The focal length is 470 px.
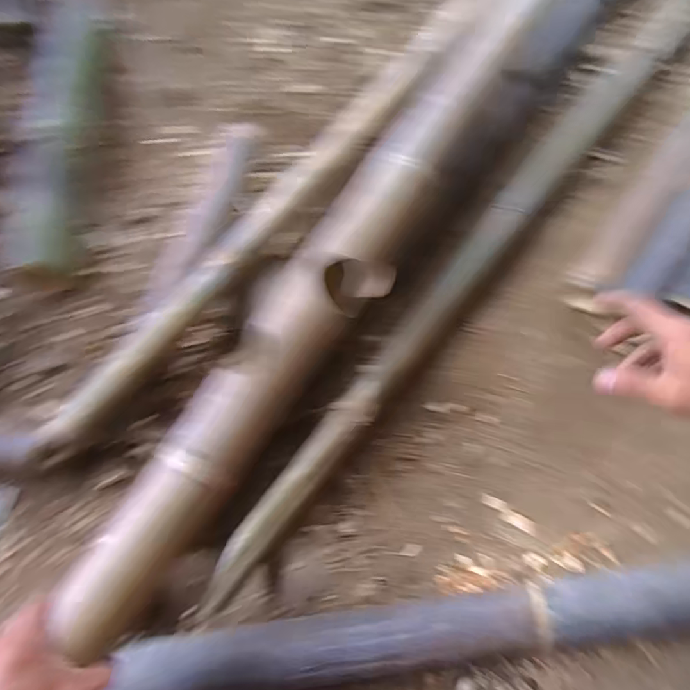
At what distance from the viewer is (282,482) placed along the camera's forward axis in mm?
597

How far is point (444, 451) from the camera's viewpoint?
2.120 feet

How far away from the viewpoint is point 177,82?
3.078 ft

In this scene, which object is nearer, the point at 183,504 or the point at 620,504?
the point at 183,504

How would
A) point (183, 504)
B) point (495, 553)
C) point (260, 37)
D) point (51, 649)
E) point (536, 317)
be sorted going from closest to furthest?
point (51, 649) < point (183, 504) < point (495, 553) < point (536, 317) < point (260, 37)

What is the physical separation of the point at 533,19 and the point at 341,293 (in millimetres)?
547

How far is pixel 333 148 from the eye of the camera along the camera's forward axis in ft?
2.603

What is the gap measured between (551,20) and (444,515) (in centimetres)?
76.2

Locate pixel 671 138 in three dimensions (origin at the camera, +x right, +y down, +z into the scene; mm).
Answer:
(520, -326, 740)

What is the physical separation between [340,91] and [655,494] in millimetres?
809

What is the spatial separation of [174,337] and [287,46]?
0.592 metres

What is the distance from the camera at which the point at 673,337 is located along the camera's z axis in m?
0.347

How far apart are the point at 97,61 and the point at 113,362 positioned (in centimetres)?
56.4

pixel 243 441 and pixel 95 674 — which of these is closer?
pixel 95 674

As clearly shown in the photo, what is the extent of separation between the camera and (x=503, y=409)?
2.162ft

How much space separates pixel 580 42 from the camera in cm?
78.5

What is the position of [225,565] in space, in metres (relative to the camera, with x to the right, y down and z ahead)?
(-0.142, 0.267, 0.563)

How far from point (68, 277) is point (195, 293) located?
0.219 m

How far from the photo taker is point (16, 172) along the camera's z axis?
88.3cm

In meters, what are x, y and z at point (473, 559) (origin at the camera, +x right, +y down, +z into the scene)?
(0.168, 0.281, 0.586)

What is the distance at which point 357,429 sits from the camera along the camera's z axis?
2.019 feet

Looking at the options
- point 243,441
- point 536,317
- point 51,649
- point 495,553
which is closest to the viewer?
point 51,649

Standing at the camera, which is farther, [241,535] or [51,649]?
[241,535]
